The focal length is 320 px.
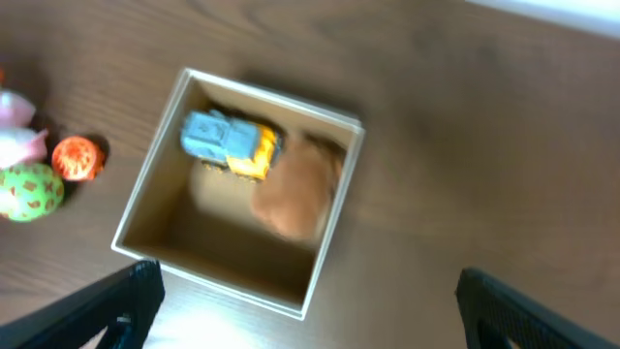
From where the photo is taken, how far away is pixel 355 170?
402mm

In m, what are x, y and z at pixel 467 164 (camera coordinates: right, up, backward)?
(0.206, 0.011, -0.403)

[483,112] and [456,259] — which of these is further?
[483,112]

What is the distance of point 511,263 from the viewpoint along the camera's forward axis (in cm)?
38.1

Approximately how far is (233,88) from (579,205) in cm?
44.5

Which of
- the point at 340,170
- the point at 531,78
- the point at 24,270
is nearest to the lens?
the point at 340,170

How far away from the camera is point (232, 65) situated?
425 millimetres

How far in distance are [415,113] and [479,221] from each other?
0.158 m

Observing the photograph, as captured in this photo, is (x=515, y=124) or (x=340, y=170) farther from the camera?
(x=515, y=124)

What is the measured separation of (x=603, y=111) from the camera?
41.6cm

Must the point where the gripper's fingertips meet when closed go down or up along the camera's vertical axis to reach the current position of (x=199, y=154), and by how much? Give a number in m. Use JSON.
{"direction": "up", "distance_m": 0.056}

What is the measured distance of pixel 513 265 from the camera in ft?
1.248

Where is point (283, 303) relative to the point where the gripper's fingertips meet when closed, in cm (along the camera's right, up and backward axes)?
(-2.2, -8.5, -19.4)

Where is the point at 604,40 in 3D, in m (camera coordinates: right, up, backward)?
(0.413, 0.185, -0.435)

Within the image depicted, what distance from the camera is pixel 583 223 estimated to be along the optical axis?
0.389m

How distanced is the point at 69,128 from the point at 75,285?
0.200 metres

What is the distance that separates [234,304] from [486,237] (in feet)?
1.044

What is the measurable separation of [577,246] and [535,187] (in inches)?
3.35

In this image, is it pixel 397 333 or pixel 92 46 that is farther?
pixel 92 46

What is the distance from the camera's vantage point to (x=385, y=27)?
43.9cm

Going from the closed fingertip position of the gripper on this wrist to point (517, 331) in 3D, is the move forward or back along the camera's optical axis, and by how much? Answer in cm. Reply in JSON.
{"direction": "back", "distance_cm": 2.4}

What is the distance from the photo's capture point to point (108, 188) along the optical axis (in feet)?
1.298

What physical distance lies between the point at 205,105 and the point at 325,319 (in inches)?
11.37

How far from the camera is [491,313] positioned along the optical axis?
0.263 ft

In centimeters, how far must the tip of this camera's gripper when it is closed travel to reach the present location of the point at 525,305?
5.6

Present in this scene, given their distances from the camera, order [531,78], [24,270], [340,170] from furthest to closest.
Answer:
[531,78]
[24,270]
[340,170]

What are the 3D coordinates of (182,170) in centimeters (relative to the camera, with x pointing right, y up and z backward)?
(-14.9, 0.4, -37.5)
